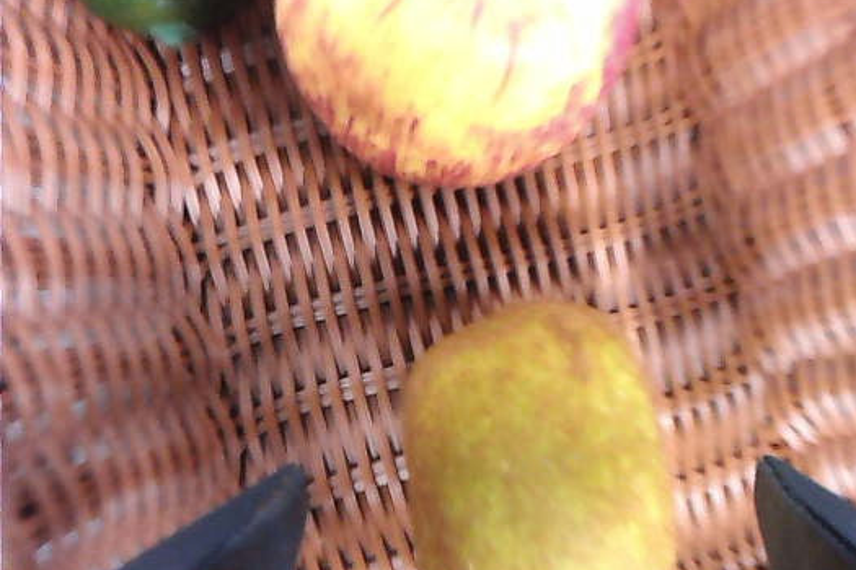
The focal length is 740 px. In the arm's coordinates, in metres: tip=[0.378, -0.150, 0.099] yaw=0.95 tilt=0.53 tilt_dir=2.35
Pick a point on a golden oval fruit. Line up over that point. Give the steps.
Golden oval fruit: pixel (538, 474)
Spot straight below the gripper: (531, 474)
Gap right in the image ≈ 0.001 m
Gap up in the image ≈ 0.001 m
Image right, in the arm's axes = (cos(yaw), sin(yaw)) = (cos(0.95), sin(0.95)) = (0.582, 0.813)
Image up, in the arm's axes = (-sin(yaw), cos(yaw)) = (-0.813, 0.582)
Move = gap right × image right + gap up × image up = 0.001 × (0.582, 0.813) + 0.001 × (-0.813, 0.582) = (0.000, 0.001) m
New position = tip + move = (0.378, -0.150) + (0.000, 0.001) = (0.378, -0.149) m
Distance to move = √(0.000² + 0.001²) = 0.001 m
Lined up already (within 0.02 m)? 0.001 < 0.02, so yes
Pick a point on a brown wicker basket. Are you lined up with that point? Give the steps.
Brown wicker basket: pixel (817, 238)
Spot straight below the gripper: (531, 474)
Gap right in the image ≈ 0.067 m
Gap up in the image ≈ 0.052 m
Image right, in the arm's axes = (cos(yaw), sin(yaw)) = (cos(0.95), sin(0.95)) = (0.582, 0.813)
Image up, in the arm's axes = (-sin(yaw), cos(yaw)) = (-0.813, 0.582)
Move = gap right × image right + gap up × image up = 0.067 × (0.582, 0.813) + 0.052 × (-0.813, 0.582) = (-0.003, 0.085) m
New position = tip + move = (0.378, -0.150) + (-0.003, 0.085) = (0.375, -0.065) m
Distance to move = √((-0.003)² + 0.085²) = 0.085 m
Lined up (within 0.02 m)? 0.085 ≥ 0.02, so no
